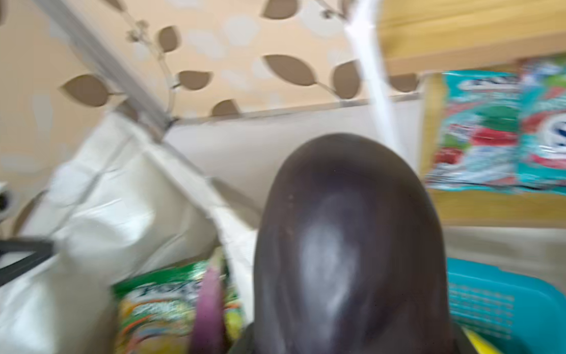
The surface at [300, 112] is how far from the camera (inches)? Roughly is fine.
Approx. 30 inches
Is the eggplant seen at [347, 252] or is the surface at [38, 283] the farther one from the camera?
The surface at [38, 283]
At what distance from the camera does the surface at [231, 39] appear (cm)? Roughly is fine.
Approx. 71 centimeters
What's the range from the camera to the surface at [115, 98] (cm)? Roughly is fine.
Approx. 92 centimeters
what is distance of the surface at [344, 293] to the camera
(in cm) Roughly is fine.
Approx. 7 centimeters
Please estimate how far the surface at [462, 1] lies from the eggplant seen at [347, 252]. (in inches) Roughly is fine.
Approx. 7 inches
